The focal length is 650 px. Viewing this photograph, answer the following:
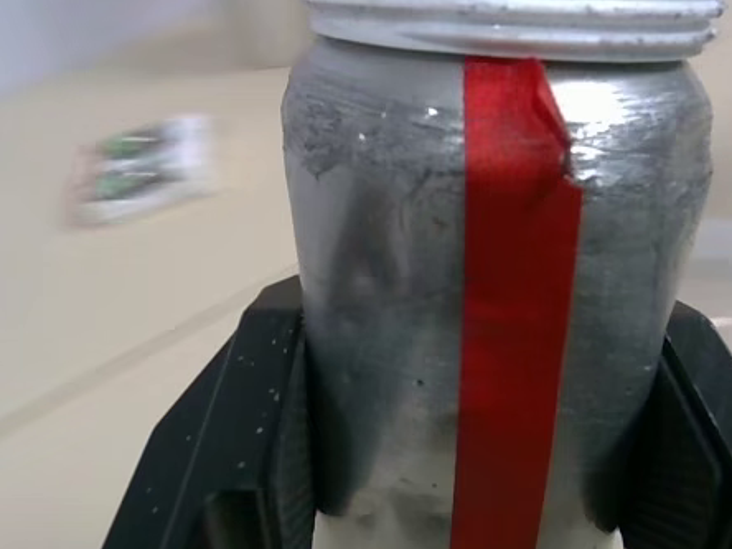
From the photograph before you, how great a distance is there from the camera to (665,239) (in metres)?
0.058

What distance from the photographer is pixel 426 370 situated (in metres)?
0.061

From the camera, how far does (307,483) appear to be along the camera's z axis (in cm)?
7.5

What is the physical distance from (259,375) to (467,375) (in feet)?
0.073

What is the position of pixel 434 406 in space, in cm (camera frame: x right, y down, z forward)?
(0.7, 1.3, 6.3)

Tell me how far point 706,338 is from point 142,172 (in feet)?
1.421

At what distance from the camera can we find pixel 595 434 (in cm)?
6.5

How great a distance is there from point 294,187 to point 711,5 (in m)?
0.044

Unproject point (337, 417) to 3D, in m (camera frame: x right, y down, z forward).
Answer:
(-0.003, 0.016, 0.071)

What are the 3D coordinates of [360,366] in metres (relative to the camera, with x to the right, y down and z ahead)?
(0.000, 0.009, 0.066)

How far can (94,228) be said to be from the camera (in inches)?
16.56

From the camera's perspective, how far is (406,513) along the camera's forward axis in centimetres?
7.1

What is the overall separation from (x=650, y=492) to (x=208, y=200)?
14.40 inches

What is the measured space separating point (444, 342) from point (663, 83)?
3.2cm

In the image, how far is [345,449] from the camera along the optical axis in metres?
0.072

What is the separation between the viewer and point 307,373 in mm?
75

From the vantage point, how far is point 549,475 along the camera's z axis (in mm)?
66

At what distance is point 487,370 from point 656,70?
3.2 centimetres
